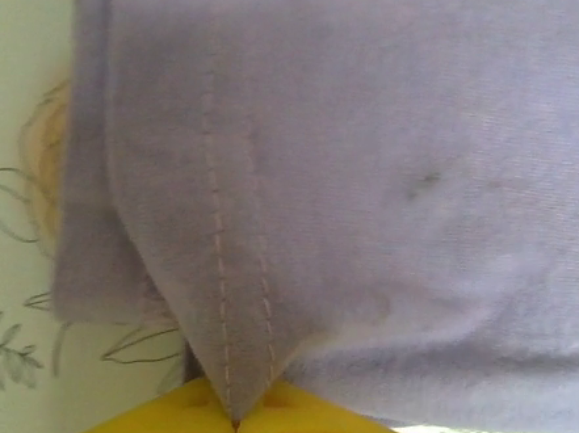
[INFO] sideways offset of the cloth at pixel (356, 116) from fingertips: 0.9 inches to the right
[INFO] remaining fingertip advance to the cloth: 1.0 inches
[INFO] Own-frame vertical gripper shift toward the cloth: up
